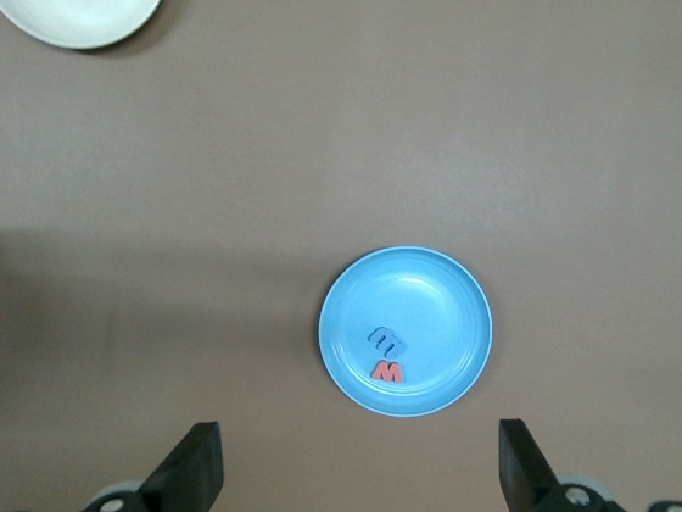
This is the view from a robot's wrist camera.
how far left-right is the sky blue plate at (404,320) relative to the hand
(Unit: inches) right: 1.1 in
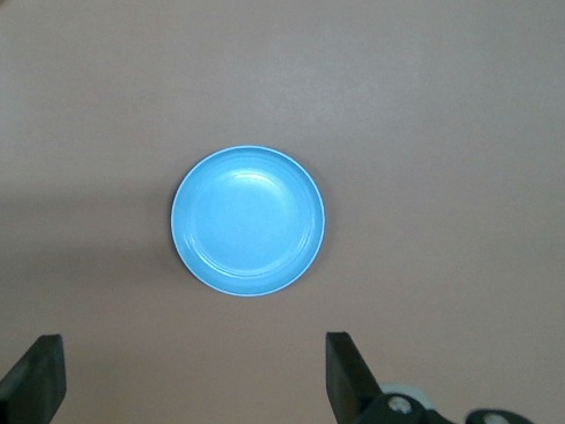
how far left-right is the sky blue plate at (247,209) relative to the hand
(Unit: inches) right: 1.7 in
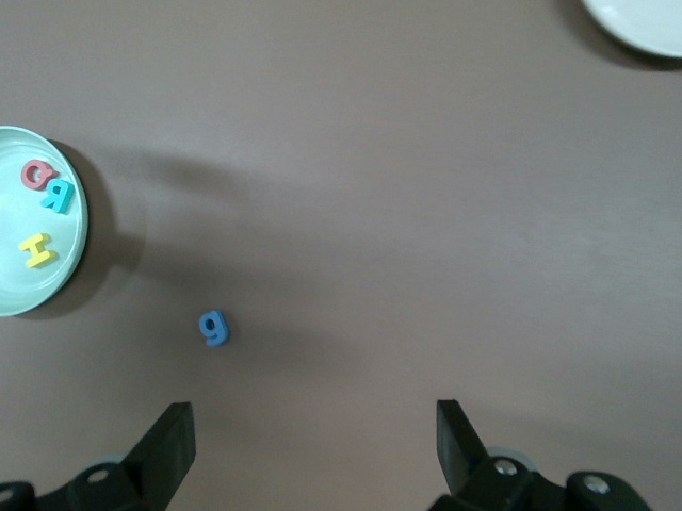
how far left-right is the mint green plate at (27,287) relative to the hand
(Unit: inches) left: 12.7 in
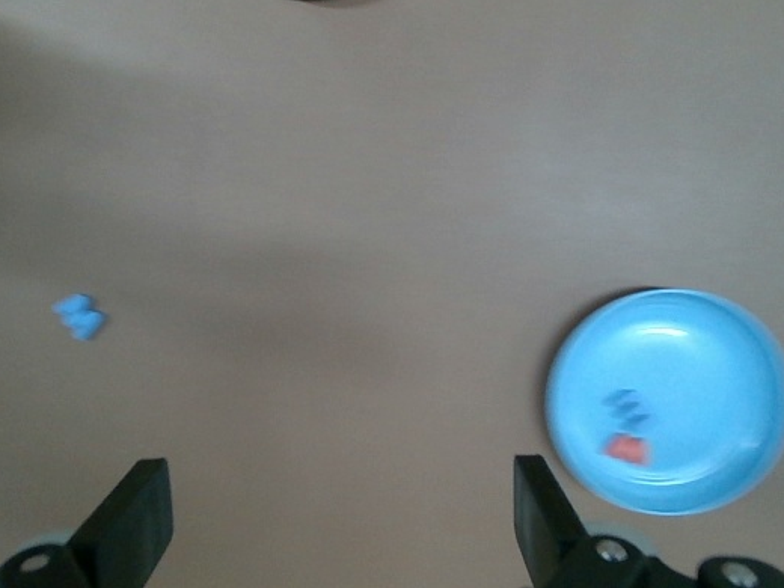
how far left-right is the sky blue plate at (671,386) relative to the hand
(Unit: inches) right: 10.6 in
